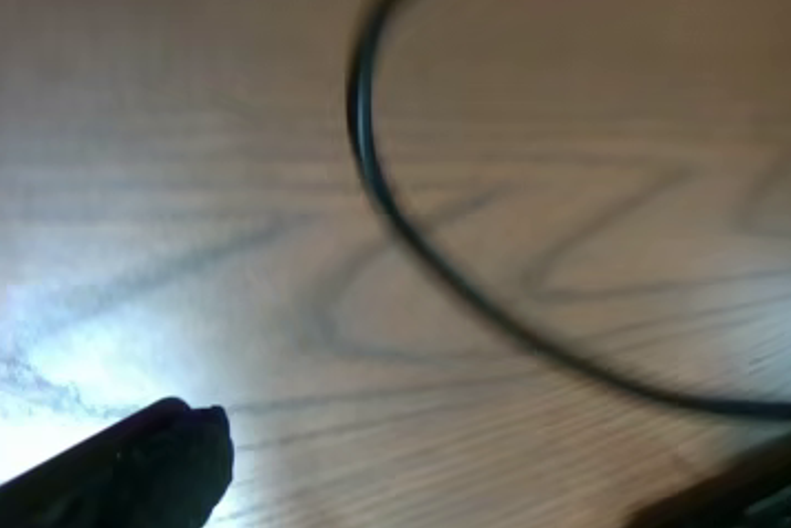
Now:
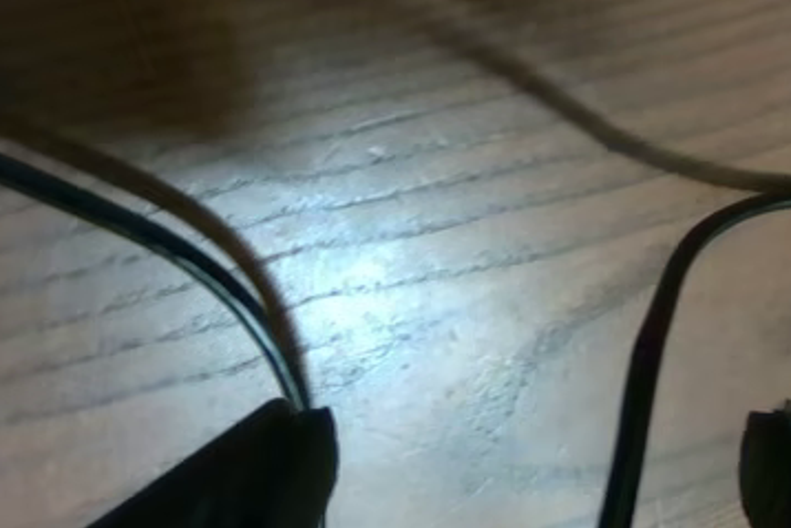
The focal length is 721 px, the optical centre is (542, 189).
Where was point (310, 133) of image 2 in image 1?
[260, 86]
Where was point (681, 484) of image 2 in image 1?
[440, 383]
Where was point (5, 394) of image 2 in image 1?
[44, 198]
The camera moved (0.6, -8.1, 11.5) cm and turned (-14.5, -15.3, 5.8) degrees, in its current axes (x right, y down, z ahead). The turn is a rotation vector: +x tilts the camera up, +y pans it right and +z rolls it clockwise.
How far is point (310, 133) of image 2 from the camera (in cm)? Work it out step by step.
In image 1: (260, 86)
Lens distortion: small
Without the rotation = (260, 86) rotated by (14.5, 15.3, -5.8) degrees = (437, -78)
Parallax in y = -78 - 133 = -211 px
Pixels from centre = -78 - 189 = -267 px
Depth = (focal length · move down - pixels from centre · move ahead) / parallax = (721 · (-8.1) - (-267) · 11.5) / (-211) = (-5840.1 - (-3070.5)) / (-211) = -2769.6 / (-211) = 13.1 cm
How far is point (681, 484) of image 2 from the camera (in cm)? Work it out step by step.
In image 1: (440, 383)
Lens distortion: small
Without the rotation = (440, 383) rotated by (14.5, 15.3, -5.8) degrees = (645, 195)
Parallax in y = 195 - 484 = -289 px
Pixels from centre = 195 - 189 = 6 px
Depth = (focal length · move down - pixels from centre · move ahead) / parallax = (721 · (-8.1) - 6 · 11.5) / (-289) = (-5840.1 - 69) / (-289) = -5909.1 / (-289) = 20.4 cm
